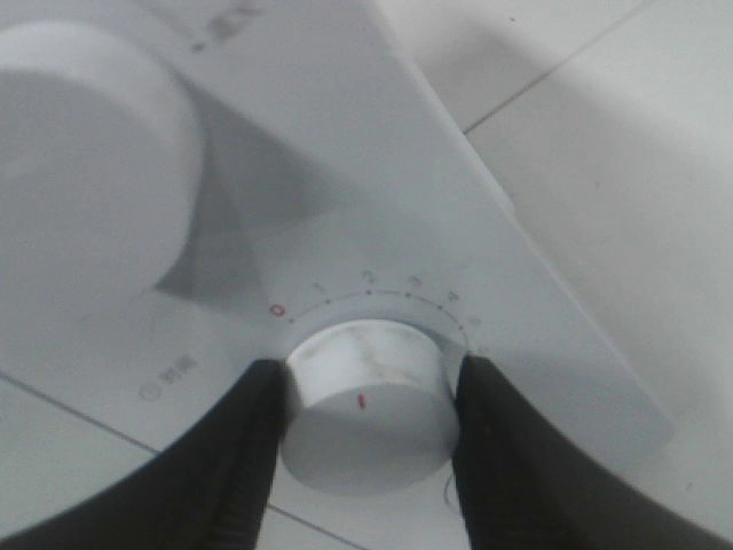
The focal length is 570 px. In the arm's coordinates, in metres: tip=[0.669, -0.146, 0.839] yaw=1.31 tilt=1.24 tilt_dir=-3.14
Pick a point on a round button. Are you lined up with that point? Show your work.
Round button: at (103, 148)
Where the gripper would land, going straight down: (368, 402)
Error right in the image ~ 0.012 m, ignoring height (the point only appears left of the landing spot because of the viewpoint)
Error up in the image ~ -0.003 m
Image right, in the arm's axes = (cos(yaw), sin(yaw)) = (cos(1.31), sin(1.31)) = (0.258, 0.966)
Image up, in the arm's axes = (-sin(yaw), cos(yaw)) = (-0.966, 0.258)
Move = error right * image right + error up * image up = 0.012 * (0.258, 0.966) + (-0.003) * (-0.966, 0.258) = (0.006, 0.011) m
New position = tip + move = (0.669, -0.146) + (0.006, 0.011) = (0.675, -0.135) m
Distance to move = sqrt(0.006**2 + 0.011**2) = 0.013 m
Lined up (within 0.02 m)? 0.013 < 0.02, so yes
